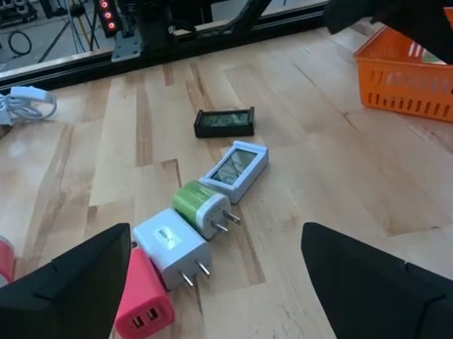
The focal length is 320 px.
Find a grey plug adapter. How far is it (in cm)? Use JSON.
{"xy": [177, 249], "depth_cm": 20.2}
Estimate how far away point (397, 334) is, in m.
0.065
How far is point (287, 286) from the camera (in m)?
0.194
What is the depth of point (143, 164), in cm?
32.4
